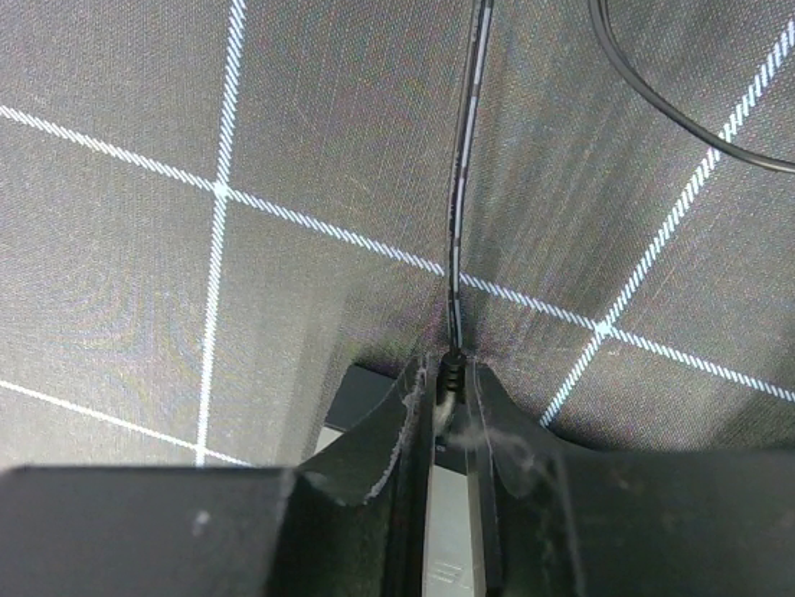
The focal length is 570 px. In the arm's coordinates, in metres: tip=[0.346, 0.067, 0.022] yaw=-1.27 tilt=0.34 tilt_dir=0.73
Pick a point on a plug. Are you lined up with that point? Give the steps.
Plug: at (450, 374)
Spot straight below the gripper: (454, 349)
Gap right in the picture ≈ 0.000 m
Gap up in the picture ≈ -0.001 m
Picture right, in the arm's axes = (cos(yaw), sin(yaw)) = (cos(-1.27), sin(-1.27)) = (0.296, -0.955)
Picture up, in the arm's axes = (-sin(yaw), cos(yaw)) = (0.955, 0.296)
Move = gap right × picture right + gap up × picture up = 0.000 × (0.296, -0.955) + (-0.001) × (0.955, 0.296) = (-0.001, 0.000) m
Target = tip + move = (0.346, 0.067) + (-0.001, 0.000) = (0.345, 0.067) m
Distance to move = √((-0.001)² + 0.000²) = 0.001 m
Lined up (within 0.02 m)? 0.001 < 0.02, so yes
